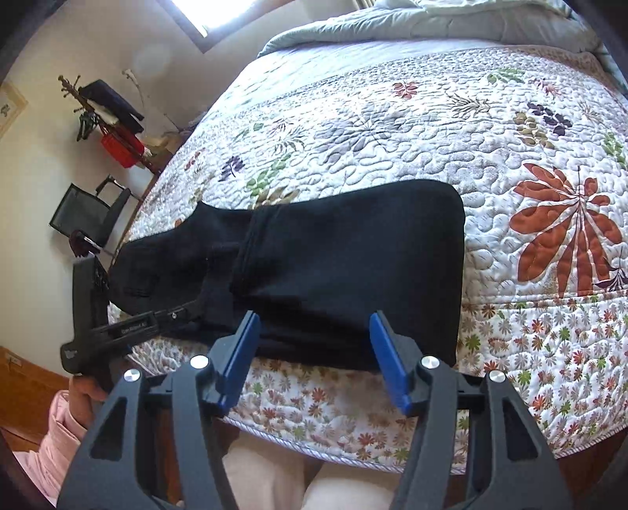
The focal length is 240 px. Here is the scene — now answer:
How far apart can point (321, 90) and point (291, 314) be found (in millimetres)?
579

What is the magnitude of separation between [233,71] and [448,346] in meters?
2.441

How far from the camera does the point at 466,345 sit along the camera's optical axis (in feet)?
0.532

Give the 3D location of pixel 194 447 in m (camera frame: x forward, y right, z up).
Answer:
(0.041, -0.031, -0.048)

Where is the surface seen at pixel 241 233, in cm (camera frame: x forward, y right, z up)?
(31.4, -9.9, 3.4)

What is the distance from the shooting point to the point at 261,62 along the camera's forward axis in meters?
1.043

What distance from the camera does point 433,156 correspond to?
0.251m

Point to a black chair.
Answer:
(90, 212)

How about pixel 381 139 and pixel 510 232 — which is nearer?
pixel 510 232

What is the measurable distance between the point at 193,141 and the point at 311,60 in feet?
1.912

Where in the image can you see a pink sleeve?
[59,439]

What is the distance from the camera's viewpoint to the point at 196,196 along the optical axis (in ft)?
1.523

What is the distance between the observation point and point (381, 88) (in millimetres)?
396

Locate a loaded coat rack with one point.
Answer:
(110, 114)

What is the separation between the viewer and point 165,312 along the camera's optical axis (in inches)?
8.39

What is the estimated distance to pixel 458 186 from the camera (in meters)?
0.219

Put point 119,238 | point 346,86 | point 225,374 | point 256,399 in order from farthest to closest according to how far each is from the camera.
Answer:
point 119,238 → point 346,86 → point 256,399 → point 225,374

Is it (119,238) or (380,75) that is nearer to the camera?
(380,75)

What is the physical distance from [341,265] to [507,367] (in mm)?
171

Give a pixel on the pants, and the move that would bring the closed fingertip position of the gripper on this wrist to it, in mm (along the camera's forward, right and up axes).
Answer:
[345,267], offset (66, 24, 29)

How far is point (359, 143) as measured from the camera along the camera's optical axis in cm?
31.9
